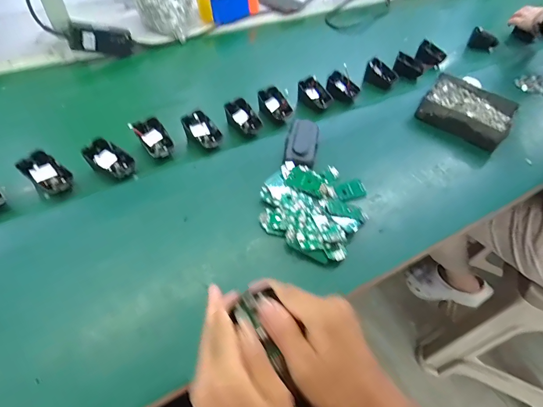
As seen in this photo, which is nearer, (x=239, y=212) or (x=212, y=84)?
(x=239, y=212)

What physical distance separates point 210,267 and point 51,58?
0.61 metres

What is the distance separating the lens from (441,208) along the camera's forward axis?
57.1 centimetres

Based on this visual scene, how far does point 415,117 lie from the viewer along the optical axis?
0.66m

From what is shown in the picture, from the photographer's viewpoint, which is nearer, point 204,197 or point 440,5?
point 204,197

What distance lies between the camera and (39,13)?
0.64m

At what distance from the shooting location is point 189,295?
0.41m

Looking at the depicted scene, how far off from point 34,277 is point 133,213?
150 mm

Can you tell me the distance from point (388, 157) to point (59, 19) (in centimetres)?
68.4

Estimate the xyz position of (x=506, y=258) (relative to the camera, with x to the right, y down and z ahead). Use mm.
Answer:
(524, 122, 749)

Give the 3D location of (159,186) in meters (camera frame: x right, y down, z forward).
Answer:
(-0.178, -0.027, 0.535)

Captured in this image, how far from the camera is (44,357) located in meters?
0.36

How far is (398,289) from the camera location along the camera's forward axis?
3.814 ft

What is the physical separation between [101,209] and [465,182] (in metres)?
0.61

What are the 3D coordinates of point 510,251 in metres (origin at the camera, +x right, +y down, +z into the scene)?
(0.515, 0.103, 0.723)

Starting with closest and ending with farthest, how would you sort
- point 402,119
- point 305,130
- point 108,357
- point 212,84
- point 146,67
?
point 108,357 → point 305,130 → point 402,119 → point 146,67 → point 212,84

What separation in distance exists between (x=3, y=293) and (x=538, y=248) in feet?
3.01

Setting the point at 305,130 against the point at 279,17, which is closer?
the point at 305,130

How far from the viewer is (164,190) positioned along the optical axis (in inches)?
21.11

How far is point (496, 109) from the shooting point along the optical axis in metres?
0.65

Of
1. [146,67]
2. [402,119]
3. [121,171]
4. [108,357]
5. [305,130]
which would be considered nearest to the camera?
[108,357]

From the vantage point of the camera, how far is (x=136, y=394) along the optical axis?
346mm

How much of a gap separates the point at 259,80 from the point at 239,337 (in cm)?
85.3
